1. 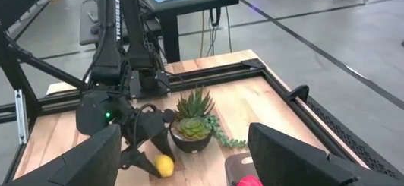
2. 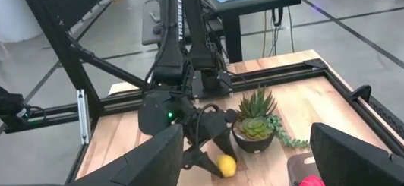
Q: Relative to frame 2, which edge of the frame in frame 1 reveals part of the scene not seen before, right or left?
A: right
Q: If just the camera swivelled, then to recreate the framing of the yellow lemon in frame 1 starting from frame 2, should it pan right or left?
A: right
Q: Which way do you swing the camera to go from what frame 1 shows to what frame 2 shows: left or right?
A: left
